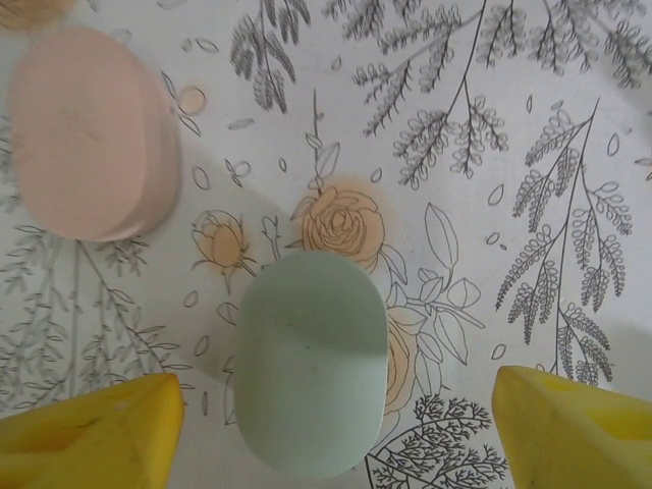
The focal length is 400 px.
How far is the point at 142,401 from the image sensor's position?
0.252ft

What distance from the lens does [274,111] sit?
12.7 cm

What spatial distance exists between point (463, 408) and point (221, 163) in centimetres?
10.9

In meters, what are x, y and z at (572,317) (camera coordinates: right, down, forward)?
(0.073, 0.022, 0.119)

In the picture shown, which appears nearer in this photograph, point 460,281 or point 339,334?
point 339,334

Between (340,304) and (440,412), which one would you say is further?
(440,412)

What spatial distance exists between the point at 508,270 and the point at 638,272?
37mm

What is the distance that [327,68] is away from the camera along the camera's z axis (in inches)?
4.95

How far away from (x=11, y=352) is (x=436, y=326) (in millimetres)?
145

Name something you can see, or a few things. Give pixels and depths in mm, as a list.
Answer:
- mint charging case [311,362]: 100 mm

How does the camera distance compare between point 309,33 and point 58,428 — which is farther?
point 309,33

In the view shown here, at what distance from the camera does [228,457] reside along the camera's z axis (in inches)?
5.09

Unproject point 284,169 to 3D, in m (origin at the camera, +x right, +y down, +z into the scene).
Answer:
(-0.014, -0.024, 0.127)

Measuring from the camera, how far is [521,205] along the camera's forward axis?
120 millimetres

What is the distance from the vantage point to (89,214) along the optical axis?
0.108 m

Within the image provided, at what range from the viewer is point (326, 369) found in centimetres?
10.0

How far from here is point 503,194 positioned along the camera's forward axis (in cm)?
12.0

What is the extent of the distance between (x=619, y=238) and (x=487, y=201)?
0.040 meters
